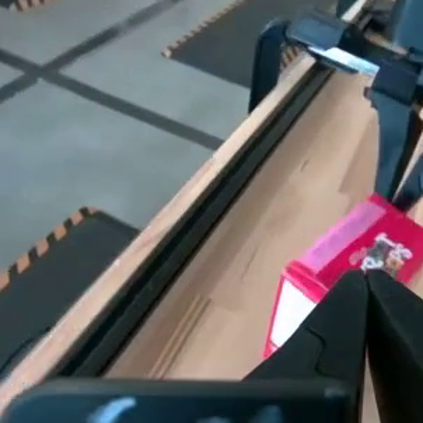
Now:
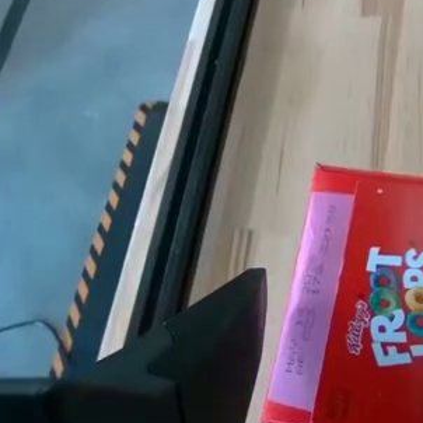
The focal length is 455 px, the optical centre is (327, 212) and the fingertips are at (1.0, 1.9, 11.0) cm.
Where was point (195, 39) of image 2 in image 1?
[218, 158]
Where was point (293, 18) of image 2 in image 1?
[293, 174]
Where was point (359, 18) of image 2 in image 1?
[336, 192]
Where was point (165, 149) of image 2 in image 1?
[167, 216]
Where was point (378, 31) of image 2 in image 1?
[347, 204]
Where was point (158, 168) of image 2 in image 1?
[155, 228]
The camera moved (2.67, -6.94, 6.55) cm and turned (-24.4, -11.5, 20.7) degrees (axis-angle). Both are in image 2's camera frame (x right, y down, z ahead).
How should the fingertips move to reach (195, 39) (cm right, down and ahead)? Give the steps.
Match in image 1: (218, 158)
Lens distortion: small
Without the rotation = (218, 158) rotated by (24.4, 11.5, -20.7) degrees = (252, -20)
Parallax in y = -20 − 39 = -59 px
Pixels from centre = -20 − 212 = -232 px
Depth = (focal length × move down − pixels from centre × move ahead) ÷ parallax = (455 × (-6.94) − (-232) × 6.55) ÷ (-59) = (-3157.7 − (-1519.6)) ÷ (-59) = -1638.1 ÷ (-59) = 27.8 cm
Right of the camera = (x − centre x) × depth ÷ focal length = (195 − 327) × 27.8 ÷ 455 = -8.1 cm
Down from the camera = (y − centre y) × depth ÷ focal length = (39 − 212) × 27.8 ÷ 455 = -10.6 cm
From the fingertips = (right, down, depth) − fingertips = (-8.1, -10.6, 27.8) − (1.0, 1.9, 11.0) = (-9.1, -12.5, 16.8) cm
Would the fingertips close on that exact spot? no
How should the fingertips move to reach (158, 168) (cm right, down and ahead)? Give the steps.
Match in image 1: (155, 228)
Lens distortion: small
Without the rotation = (155, 228) rotated by (24.4, 11.5, -20.7) degrees = (228, 79)
Parallax in y = 79 − 168 = -89 px
Pixels from centre = 79 − 212 = -133 px
Depth = (focal length × move down − pixels from centre × move ahead) ÷ parallax = (455 × (-6.94) − (-133) × 6.55) ÷ (-89) = (-3157.7 − (-871.15)) ÷ (-89) = -2286.55 ÷ (-89) = 25.7 cm
Right of the camera = (x − centre x) × depth ÷ focal length = (158 − 327) × 25.7 ÷ 455 = -9.5 cm
Down from the camera = (y − centre y) × depth ÷ focal length = (168 − 212) × 25.7 ÷ 455 = -2.5 cm
From the fingertips = (right, down, depth) − fingertips = (-9.5, -2.5, 25.7) − (1.0, 1.9, 11.0) = (-10.5, -4.4, 14.7) cm
Would the fingertips close on that exact spot? no
